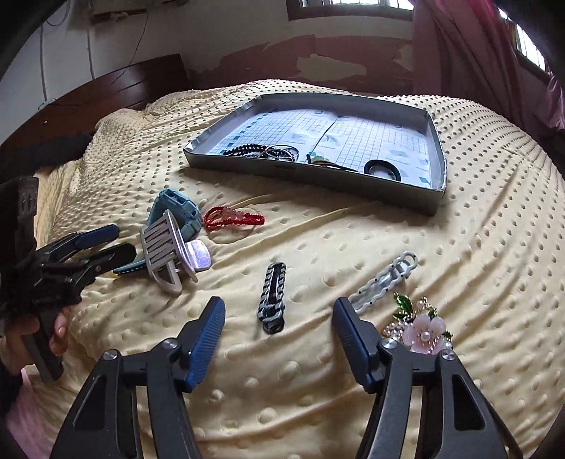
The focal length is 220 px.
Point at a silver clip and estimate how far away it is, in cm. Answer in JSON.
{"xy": [384, 278], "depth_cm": 12.4}
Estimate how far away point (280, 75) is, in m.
0.951
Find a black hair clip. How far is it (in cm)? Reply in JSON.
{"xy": [273, 296], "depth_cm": 12.9}
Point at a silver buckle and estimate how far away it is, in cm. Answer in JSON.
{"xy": [166, 254], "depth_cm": 13.6}
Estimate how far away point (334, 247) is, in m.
0.155
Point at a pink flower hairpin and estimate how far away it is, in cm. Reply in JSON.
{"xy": [423, 328], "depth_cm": 9.3}
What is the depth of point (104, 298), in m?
0.156
